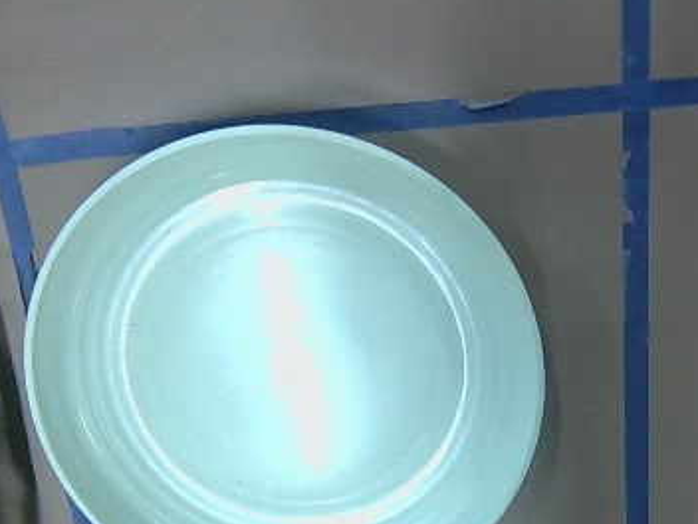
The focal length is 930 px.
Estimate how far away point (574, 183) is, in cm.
34.6
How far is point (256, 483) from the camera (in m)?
0.384
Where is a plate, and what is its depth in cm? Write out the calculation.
Location: (286, 368)
Edges: (26, 369), (542, 369)
Span in the image = 542 − 26 = 516 px
Physical span ≈ 19.5 cm
Depth = focal length × physical span ÷ span in the image = 930 × 19.5 ÷ 516 = 35.1 cm
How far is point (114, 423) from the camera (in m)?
0.371
